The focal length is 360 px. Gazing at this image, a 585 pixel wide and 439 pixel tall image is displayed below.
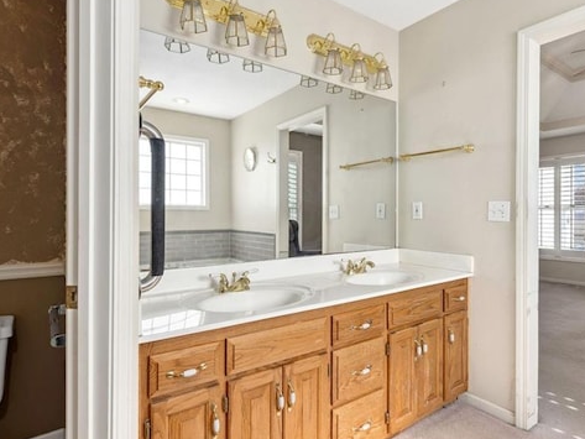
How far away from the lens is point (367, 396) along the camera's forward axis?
1.66 meters

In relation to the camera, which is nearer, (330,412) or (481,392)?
(330,412)

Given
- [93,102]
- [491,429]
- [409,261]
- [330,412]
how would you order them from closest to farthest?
[93,102]
[330,412]
[491,429]
[409,261]

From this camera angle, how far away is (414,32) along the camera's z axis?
2.47 meters

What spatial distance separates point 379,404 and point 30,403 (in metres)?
1.70

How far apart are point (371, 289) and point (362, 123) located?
1.27 meters

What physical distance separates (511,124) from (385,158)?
85 cm

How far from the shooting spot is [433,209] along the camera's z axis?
7.78 feet

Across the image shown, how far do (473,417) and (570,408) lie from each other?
63cm

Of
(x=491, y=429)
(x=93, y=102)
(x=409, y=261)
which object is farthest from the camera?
(x=409, y=261)

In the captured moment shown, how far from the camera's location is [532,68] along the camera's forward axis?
189cm

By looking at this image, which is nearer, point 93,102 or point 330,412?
point 93,102

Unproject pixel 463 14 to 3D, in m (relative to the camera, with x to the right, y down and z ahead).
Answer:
(1.07, -1.28, 2.19)

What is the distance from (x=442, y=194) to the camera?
2.32 meters

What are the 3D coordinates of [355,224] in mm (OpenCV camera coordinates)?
(440, 33, 2472)

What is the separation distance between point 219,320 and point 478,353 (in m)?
1.67

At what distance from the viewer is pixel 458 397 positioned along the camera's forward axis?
2.18 m

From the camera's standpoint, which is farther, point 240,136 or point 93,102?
point 240,136

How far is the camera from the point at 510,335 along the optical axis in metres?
1.96

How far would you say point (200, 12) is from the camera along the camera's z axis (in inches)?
65.6

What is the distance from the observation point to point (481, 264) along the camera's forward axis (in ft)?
6.87

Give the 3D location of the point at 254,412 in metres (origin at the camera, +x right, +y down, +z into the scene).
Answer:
(-0.14, 0.71, 1.34)

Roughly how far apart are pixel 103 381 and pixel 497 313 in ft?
6.55
